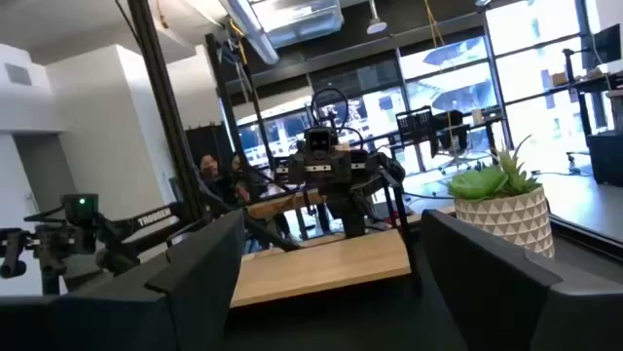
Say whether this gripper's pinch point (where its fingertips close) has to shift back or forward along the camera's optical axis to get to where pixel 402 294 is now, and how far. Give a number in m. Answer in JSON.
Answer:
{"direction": "forward", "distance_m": 0.388}

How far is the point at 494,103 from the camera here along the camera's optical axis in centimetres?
325.9

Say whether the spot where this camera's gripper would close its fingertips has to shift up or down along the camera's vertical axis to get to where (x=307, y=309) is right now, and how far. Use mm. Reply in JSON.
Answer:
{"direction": "down", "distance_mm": 207}

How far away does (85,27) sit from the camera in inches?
99.11

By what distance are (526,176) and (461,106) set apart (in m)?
3.065

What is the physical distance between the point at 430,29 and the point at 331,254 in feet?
10.290

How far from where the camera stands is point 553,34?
324.2 centimetres

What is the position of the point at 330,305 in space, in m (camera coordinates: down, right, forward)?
(0.215, 0.034, 0.520)

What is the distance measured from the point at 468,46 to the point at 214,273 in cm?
374.5

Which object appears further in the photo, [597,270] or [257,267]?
[257,267]

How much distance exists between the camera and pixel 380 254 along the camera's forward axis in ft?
2.010

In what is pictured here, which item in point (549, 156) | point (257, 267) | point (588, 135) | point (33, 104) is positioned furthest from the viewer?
point (549, 156)

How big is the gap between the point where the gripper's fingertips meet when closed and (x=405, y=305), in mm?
419

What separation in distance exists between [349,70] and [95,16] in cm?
214.7

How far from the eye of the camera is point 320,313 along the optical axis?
1.658 ft

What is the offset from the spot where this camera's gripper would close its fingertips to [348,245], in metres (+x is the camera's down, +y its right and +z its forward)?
(0.139, 0.075, 0.603)

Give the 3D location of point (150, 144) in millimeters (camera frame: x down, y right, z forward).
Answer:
(-272, -1451, 2872)

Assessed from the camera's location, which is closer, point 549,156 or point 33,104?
point 33,104

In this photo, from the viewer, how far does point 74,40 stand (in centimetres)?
260.1

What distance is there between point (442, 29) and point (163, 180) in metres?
3.074

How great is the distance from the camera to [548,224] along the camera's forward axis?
0.491 m

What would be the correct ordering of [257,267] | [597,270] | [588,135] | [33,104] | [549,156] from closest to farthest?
[597,270] < [257,267] < [33,104] < [588,135] < [549,156]

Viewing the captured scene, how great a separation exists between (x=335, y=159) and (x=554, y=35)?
3.906m

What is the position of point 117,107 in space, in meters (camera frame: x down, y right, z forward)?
(-0.588, -1.692, 2.763)

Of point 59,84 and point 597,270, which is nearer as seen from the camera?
point 597,270

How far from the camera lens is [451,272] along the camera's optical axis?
8.8cm

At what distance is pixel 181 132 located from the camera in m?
0.722
